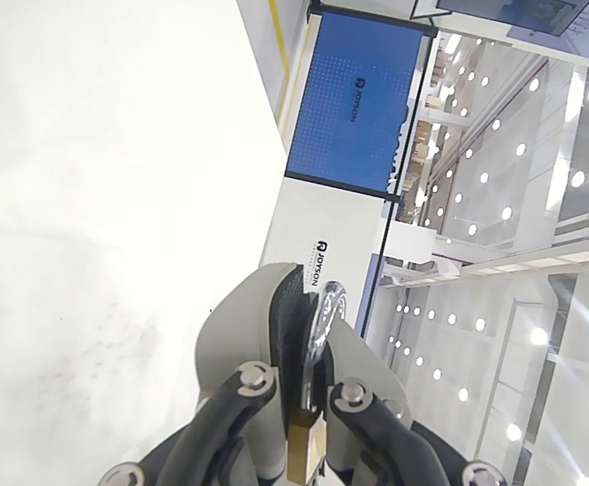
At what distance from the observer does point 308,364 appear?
0.353ft

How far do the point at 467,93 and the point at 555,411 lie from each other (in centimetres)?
457.8

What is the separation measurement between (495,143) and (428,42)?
3091 millimetres

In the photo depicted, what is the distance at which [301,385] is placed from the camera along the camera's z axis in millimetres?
107

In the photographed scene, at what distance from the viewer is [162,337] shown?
37.4 cm

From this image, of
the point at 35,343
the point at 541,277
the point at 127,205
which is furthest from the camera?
the point at 541,277

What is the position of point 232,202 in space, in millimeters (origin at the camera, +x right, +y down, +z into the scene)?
(-80, -52, 501)

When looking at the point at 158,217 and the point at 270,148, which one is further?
the point at 270,148

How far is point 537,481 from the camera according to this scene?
380.0 cm

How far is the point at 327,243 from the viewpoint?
317.6cm

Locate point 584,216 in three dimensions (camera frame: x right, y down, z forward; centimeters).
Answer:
(331.8, -32.4, 408.2)

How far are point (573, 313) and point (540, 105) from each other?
278.9 centimetres

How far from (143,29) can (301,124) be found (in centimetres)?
322.9

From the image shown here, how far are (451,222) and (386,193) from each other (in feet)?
12.384

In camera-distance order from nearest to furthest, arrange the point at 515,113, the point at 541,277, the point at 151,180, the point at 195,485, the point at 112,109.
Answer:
the point at 195,485 → the point at 112,109 → the point at 151,180 → the point at 541,277 → the point at 515,113

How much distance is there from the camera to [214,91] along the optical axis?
1.215 feet

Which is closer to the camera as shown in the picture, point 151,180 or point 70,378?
point 70,378

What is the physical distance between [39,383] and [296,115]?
11.044ft

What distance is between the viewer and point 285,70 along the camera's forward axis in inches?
120.66

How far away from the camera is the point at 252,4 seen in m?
2.188

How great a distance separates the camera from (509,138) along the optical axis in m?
5.448

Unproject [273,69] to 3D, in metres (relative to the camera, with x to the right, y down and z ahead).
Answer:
(-0.146, -1.194, 2.763)

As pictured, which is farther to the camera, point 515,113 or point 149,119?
point 515,113
